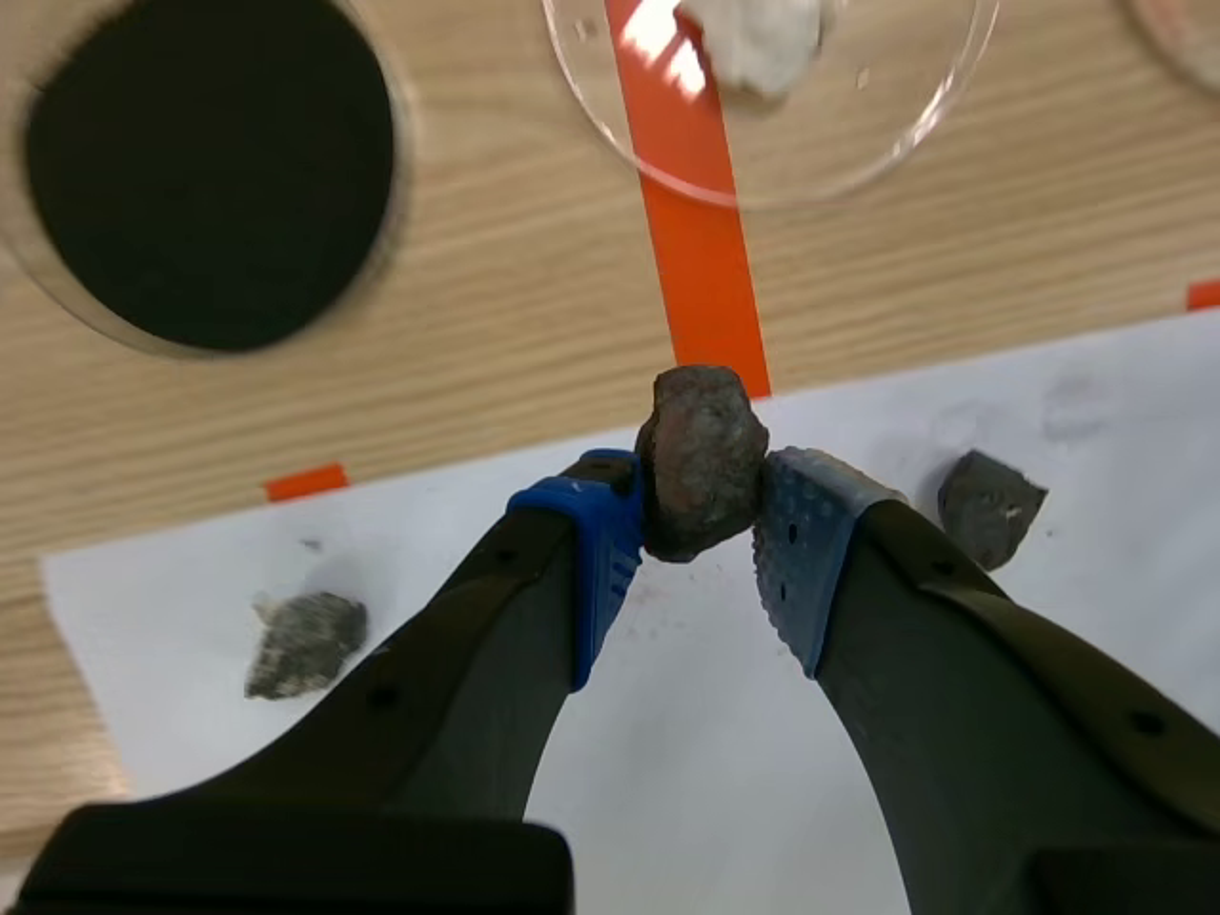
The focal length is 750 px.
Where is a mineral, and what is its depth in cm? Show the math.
Pixel: (702, 454)
Edge pixels: (702, 366), (702, 551)
Size in the image = 551 - 366 = 185 px
Physical size ≈ 3.5 cm
Depth = focal length × physical size / size in the image = 750 × 3.5 / 185 = 14.2 cm
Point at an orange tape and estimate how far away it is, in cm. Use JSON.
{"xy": [694, 265], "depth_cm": 16.8}
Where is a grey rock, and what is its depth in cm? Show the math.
Pixel: (305, 643)
Edge pixels: (302, 695), (312, 591)
Size in the image = √((312 - 302)² + (695 - 591)²) = 104 px
Physical size ≈ 2.5 cm
Depth = focal length × physical size / size in the image = 750 × 2.5 / 104 = 18.0 cm
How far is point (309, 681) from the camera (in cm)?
16.8
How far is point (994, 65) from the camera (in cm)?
16.0
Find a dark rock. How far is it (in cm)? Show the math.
Pixel: (990, 506)
Edge pixels: (940, 484), (1024, 533)
Size in the image = √((1024 - 940)² + (533 - 484)²) = 97 px
Physical size ≈ 2.1 cm
Depth = focal length × physical size / size in the image = 750 × 2.1 / 97 = 16.2 cm
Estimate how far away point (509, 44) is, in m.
0.158
